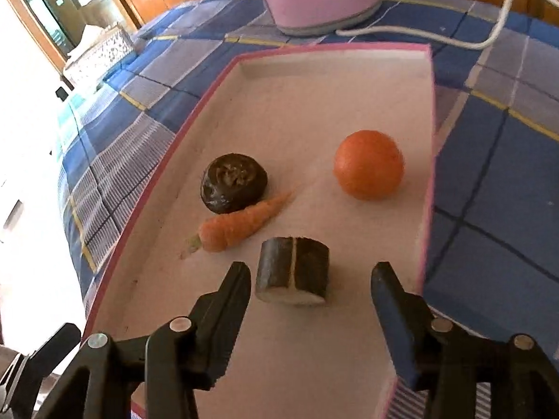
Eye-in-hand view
**Question:** Farther one, the carrot or the pink tray?
[a] the pink tray
[b] the carrot
**Answer:** [b] the carrot

**Question:** will need to grip the carrot, how wide is it
[a] 0.031 meters
[b] 0.018 meters
**Answer:** [b] 0.018 meters

